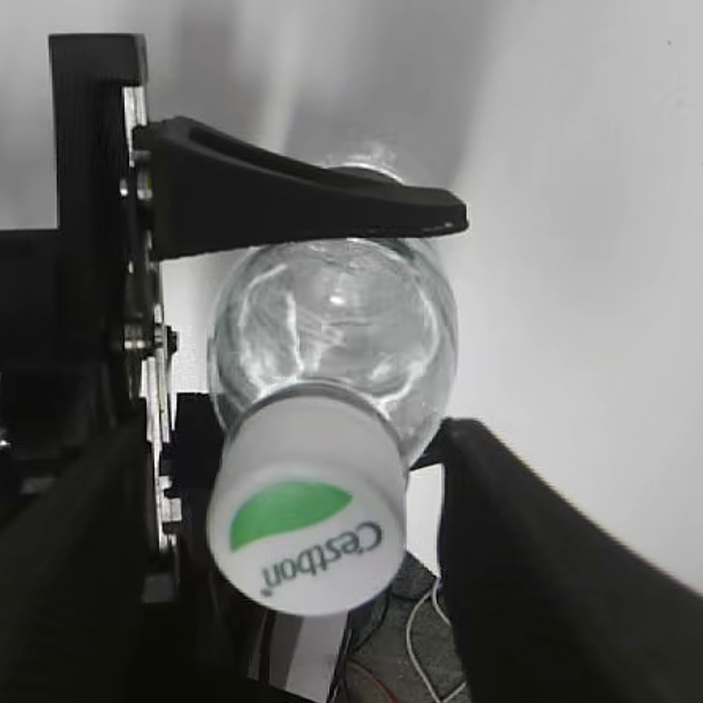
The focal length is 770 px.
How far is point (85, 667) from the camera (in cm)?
9.0
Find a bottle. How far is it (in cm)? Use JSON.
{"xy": [333, 342], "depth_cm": 15.6}
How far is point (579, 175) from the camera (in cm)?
26.5
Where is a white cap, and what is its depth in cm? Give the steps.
Position in the image: (308, 497)
Edge pixels: (304, 615), (309, 394)
Apparent span = √((309 - 304)² + (615 - 394)²) = 221 px
Real span ≈ 3.3 cm
Depth = focal length × real span / apparent span = 770 × 3.3 / 221 = 11.5 cm
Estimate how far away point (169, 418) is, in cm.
19.7
